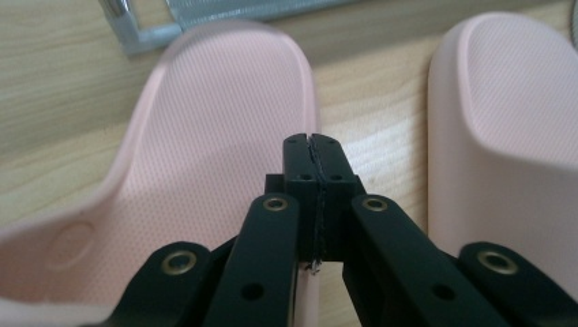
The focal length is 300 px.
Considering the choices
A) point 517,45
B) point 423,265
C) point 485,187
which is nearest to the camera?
point 423,265

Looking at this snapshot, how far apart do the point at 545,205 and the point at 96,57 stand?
0.226 m

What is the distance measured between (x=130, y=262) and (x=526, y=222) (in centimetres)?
14.8

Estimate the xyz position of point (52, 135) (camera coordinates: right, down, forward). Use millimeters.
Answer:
(-122, -15, 151)

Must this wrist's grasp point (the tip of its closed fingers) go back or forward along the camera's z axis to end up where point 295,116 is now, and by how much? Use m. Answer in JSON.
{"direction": "forward", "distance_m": 0.054}

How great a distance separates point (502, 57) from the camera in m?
0.165

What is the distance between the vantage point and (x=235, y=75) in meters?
0.166

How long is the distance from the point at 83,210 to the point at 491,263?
13.9cm

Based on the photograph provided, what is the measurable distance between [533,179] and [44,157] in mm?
214

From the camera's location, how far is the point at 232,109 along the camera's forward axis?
159 millimetres

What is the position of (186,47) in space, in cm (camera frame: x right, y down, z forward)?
(-5.8, -6.6, 16.7)

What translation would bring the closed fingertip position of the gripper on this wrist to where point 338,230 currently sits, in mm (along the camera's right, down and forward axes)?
(10, 24, -23)

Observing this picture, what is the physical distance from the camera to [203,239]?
12.3cm

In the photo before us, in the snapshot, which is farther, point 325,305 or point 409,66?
point 409,66

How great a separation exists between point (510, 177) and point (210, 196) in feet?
0.401

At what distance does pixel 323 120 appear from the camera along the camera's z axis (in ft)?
0.560

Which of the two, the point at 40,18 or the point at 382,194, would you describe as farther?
the point at 40,18

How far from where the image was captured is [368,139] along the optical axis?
0.553 ft

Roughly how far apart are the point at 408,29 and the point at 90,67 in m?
0.204

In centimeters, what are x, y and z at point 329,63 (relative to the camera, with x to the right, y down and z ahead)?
(2.5, -6.3, 18.7)

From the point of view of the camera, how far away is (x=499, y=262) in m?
0.062

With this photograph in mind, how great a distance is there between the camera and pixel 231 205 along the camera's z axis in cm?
13.3

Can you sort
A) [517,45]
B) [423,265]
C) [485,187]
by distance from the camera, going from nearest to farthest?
1. [423,265]
2. [485,187]
3. [517,45]

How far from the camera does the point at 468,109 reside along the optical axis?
5.77 inches

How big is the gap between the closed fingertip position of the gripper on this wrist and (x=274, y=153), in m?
0.044

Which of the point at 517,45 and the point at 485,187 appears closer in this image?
the point at 485,187

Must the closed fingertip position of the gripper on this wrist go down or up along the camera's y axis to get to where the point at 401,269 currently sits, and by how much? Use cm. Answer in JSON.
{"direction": "down", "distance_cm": 2.5}
